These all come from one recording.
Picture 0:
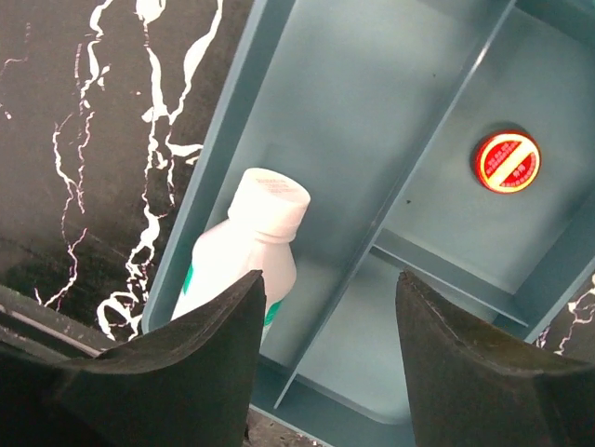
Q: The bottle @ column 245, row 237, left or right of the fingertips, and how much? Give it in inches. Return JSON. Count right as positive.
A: {"right_in": -1.3}
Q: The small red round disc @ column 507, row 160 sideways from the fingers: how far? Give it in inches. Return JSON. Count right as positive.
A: {"right_in": 2.8}
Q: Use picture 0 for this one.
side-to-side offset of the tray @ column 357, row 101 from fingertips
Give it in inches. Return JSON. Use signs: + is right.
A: {"right_in": 0.5}
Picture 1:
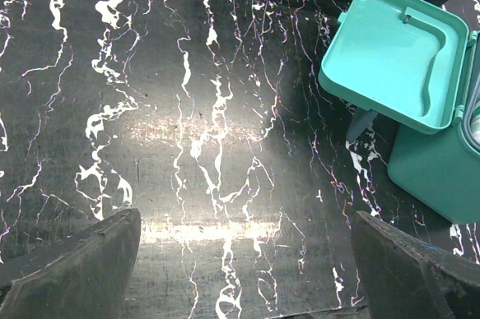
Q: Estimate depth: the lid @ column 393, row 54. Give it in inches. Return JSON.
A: {"value_in": 18.1}
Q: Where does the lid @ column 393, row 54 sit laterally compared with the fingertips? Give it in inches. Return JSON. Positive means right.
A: {"right_in": 7.5}
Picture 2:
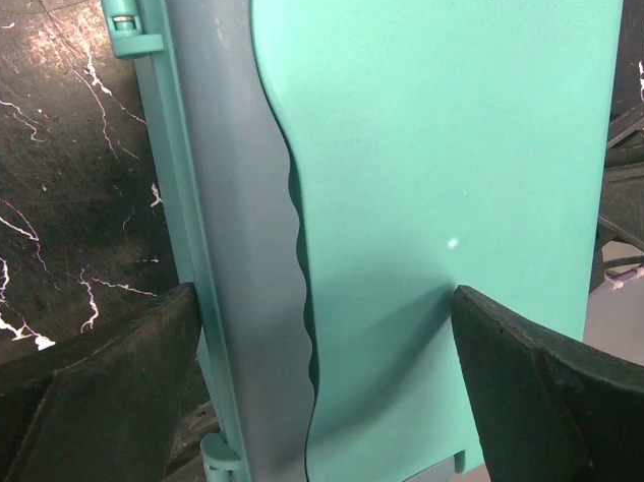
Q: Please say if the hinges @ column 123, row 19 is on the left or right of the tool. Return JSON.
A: {"value": "left"}
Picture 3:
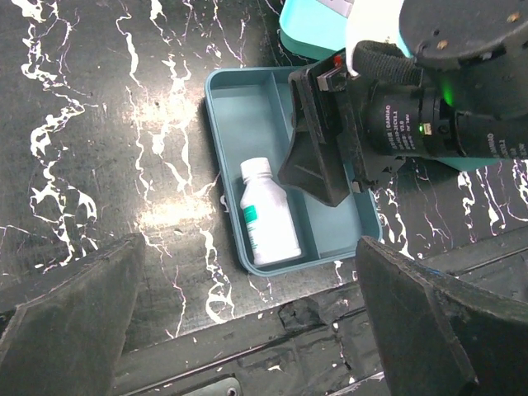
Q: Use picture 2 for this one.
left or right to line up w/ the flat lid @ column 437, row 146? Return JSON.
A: {"value": "right"}
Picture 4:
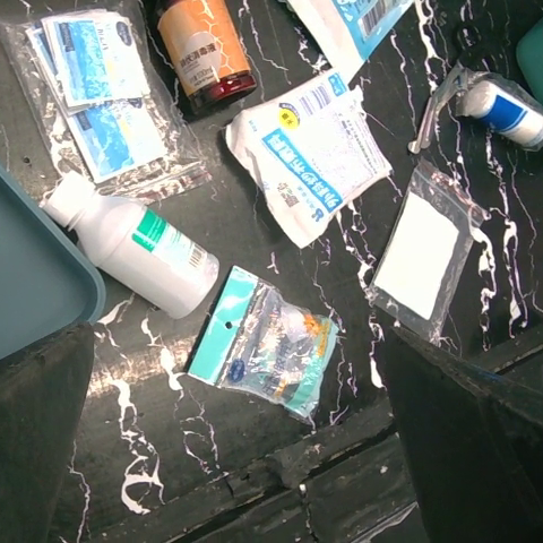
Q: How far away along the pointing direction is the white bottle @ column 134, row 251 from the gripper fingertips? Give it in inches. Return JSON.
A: {"value_in": 3.8}
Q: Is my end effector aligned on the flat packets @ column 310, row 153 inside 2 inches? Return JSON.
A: {"value": false}
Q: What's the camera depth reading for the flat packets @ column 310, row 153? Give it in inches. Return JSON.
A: {"value_in": 13.6}
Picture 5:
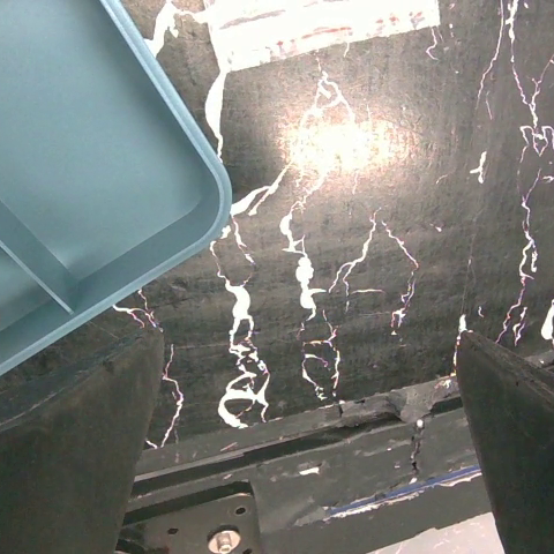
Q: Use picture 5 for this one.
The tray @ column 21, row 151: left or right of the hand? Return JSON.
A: {"value": "left"}
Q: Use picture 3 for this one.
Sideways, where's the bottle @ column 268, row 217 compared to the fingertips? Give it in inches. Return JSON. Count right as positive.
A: {"right_in": 0.6}
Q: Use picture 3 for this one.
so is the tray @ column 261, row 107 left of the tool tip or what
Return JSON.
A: {"value": false}
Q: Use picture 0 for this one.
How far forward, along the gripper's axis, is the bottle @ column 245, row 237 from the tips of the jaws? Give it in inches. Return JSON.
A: {"value_in": 0.8}
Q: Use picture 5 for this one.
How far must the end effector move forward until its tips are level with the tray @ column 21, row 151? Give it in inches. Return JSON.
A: {"value_in": 2.7}
